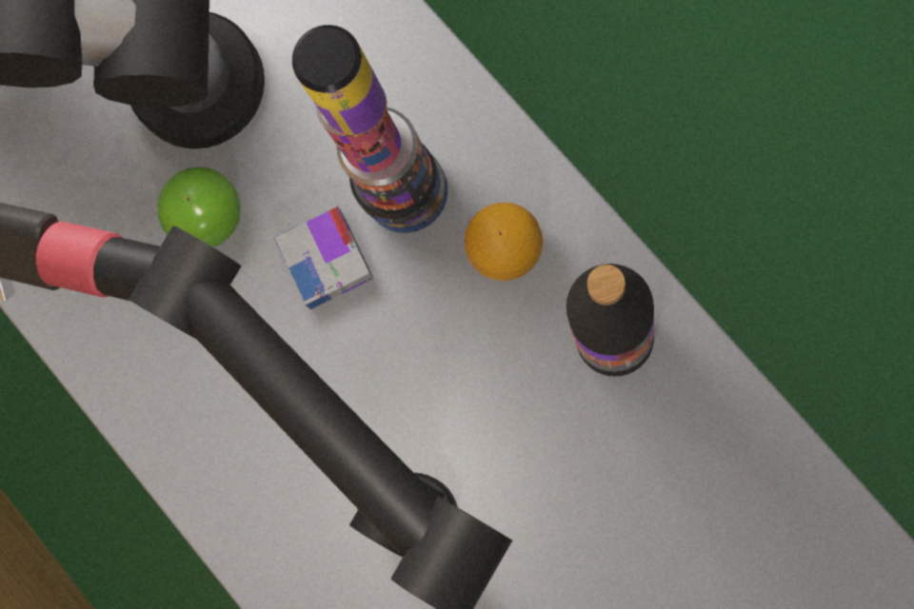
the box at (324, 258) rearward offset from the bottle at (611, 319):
0.25 meters.
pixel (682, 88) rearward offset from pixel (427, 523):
1.41 meters.
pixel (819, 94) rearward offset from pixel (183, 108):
0.87 meters.
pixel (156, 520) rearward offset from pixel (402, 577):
1.40 meters.
